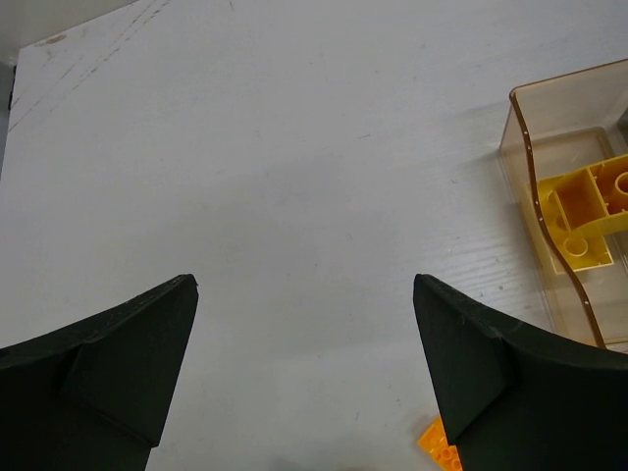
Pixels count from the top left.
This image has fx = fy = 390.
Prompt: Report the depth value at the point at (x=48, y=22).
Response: 17.9 inches

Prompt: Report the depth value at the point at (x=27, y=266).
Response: 14.6 inches

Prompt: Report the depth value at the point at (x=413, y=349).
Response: 10.2 inches

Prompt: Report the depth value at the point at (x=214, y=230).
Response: 12.9 inches

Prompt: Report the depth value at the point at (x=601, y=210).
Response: 7.9 inches

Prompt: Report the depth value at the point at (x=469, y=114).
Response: 11.8 inches

